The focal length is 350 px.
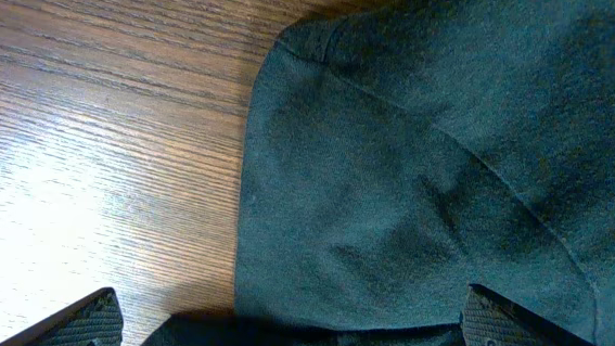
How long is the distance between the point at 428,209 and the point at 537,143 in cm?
4.6

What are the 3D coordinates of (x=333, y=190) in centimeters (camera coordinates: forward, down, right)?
(13.8, 0.7, 1.0)

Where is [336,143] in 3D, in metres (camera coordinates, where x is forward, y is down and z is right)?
(0.131, -0.011, 0.011)

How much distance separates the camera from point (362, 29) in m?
0.117

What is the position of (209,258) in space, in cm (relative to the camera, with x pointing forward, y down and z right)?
(15.5, 3.8, -4.4)

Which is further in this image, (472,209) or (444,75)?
(472,209)

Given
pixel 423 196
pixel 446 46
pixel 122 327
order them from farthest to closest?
pixel 423 196, pixel 446 46, pixel 122 327

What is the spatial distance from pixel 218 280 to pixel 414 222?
91 mm

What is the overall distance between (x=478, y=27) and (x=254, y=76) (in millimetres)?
75

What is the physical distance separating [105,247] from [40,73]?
76mm

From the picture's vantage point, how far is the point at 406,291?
15.3cm

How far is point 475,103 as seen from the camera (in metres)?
0.127

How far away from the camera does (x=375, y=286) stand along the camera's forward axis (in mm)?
154

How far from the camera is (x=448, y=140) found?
0.134 m

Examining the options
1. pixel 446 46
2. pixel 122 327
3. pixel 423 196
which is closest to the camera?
pixel 122 327

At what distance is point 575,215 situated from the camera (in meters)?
0.140

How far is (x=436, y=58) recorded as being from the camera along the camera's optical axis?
118mm

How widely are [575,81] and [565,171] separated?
0.034 metres

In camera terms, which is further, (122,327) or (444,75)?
(444,75)

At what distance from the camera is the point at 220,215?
0.479 feet

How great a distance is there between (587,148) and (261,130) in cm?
12.0

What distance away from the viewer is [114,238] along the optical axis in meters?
0.151
